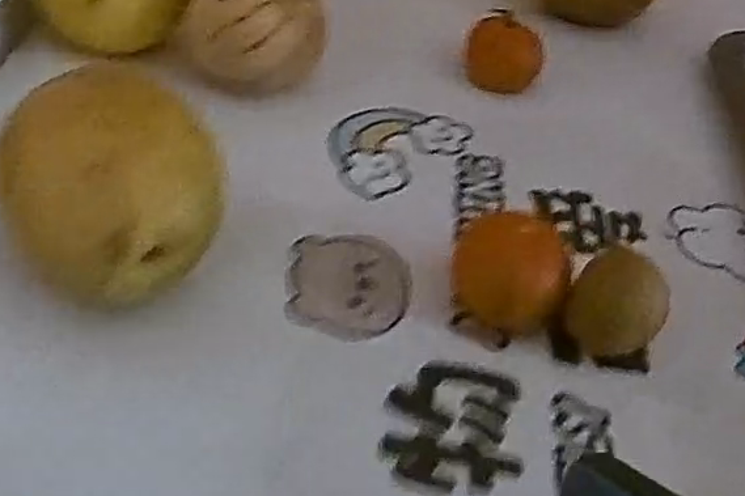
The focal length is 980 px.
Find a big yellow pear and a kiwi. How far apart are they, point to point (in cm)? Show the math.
Big yellow pear: at (109, 185), depth ≈ 21.1 cm
Kiwi: at (617, 302), depth ≈ 23.1 cm
Gap across the image ≈ 12.6 cm
Depth gap = 23.1 − 21.1 = 2.0 cm
Total distance = √(gap across the image² + depth gap²) = √(12.6² + 2.0²) = 12.8 cm
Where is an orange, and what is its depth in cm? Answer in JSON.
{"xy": [512, 274], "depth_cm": 23.4}
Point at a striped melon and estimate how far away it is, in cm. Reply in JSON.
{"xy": [250, 21], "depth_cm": 29.8}
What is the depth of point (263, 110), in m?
0.32
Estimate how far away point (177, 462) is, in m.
0.20
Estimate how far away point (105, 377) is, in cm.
22.3
